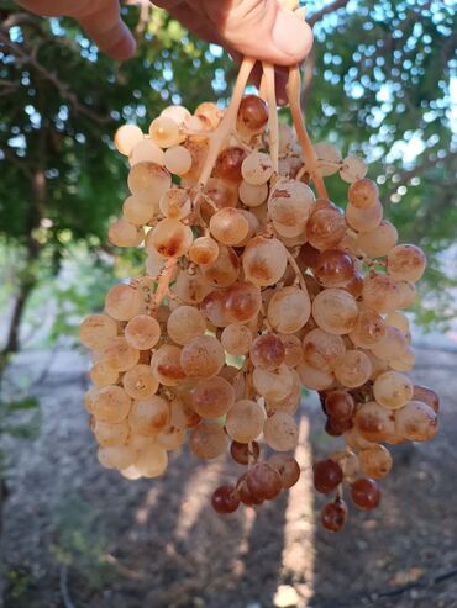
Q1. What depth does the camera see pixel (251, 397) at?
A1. 38.6 cm

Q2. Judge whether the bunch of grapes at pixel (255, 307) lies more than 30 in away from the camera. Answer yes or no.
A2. no

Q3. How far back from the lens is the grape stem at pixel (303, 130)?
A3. 38.9 cm

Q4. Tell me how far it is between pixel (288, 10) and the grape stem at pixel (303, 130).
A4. 5.5 cm

